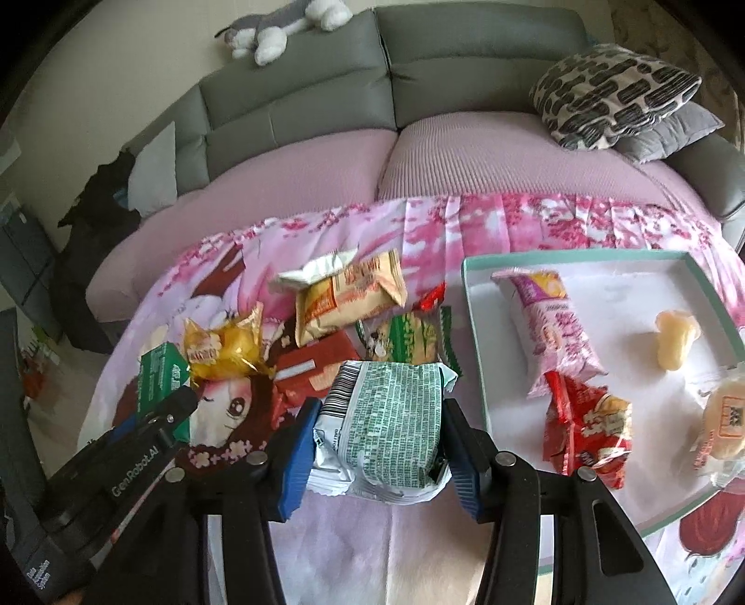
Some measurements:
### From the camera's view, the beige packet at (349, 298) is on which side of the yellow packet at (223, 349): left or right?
right

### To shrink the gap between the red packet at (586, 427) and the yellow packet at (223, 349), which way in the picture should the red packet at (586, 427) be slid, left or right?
left

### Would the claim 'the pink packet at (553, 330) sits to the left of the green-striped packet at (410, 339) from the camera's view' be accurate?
no

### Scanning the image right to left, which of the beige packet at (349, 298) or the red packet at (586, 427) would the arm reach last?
the beige packet

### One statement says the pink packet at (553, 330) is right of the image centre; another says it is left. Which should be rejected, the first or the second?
the second

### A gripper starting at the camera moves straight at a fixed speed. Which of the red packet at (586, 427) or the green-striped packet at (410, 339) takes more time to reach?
the green-striped packet

